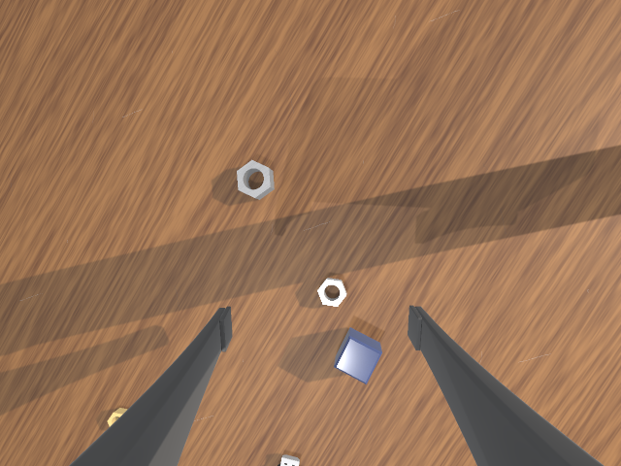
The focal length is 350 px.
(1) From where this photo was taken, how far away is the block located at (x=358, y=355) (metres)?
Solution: 0.243 metres
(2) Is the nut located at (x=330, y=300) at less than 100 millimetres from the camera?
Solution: no
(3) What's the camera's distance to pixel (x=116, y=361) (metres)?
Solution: 0.295 metres
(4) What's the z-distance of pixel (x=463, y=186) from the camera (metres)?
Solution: 0.259 metres
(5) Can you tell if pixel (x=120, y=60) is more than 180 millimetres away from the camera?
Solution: yes
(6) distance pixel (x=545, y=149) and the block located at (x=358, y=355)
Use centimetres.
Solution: 20.2 centimetres
